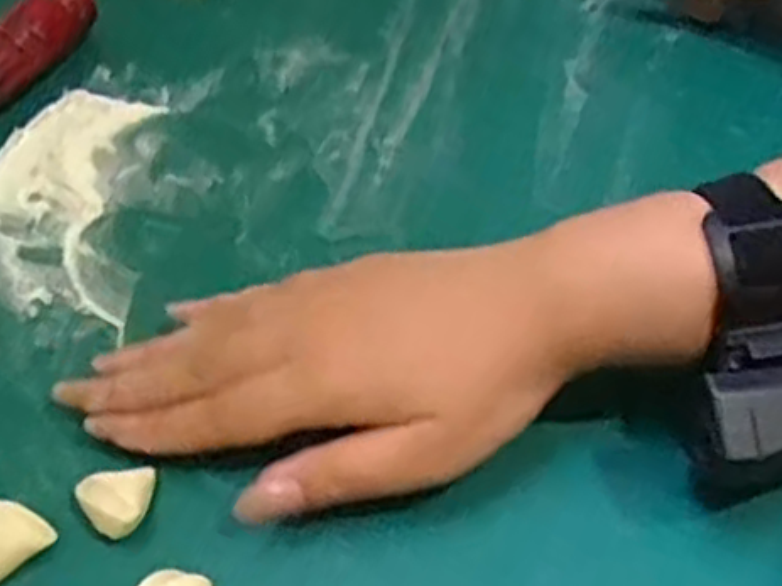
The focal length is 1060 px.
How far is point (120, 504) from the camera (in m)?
0.353
